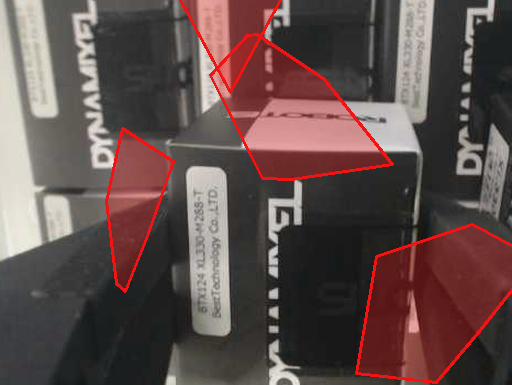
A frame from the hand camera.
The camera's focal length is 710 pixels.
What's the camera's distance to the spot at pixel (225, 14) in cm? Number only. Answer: 17.0
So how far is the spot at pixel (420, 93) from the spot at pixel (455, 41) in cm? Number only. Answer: 1.4
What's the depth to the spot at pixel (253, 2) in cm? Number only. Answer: 16.8
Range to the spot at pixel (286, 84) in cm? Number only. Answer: 17.6
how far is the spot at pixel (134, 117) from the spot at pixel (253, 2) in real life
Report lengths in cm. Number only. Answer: 4.2
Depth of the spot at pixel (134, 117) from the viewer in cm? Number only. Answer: 18.0
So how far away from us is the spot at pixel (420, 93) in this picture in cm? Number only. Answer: 17.1
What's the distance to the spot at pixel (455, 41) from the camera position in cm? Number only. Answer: 16.6
